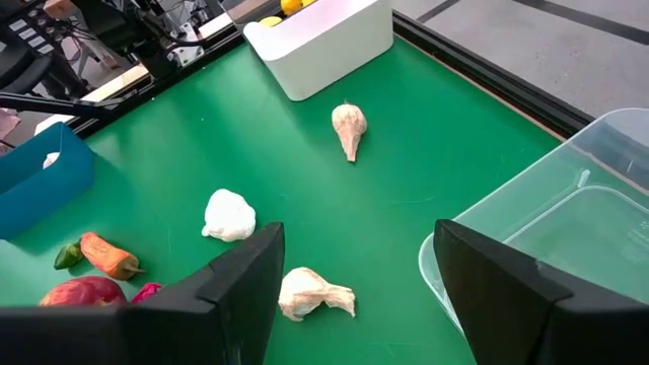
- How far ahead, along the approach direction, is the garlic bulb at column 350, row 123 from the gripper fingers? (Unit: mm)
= 289
